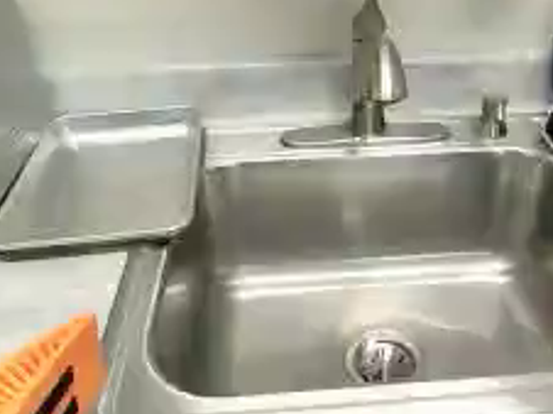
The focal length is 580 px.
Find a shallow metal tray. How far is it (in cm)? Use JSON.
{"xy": [111, 177], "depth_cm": 80.3}
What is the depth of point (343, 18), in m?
0.90
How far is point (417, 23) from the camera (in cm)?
91.7
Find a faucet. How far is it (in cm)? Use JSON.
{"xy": [378, 57], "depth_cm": 64.7}
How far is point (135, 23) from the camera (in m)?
0.87
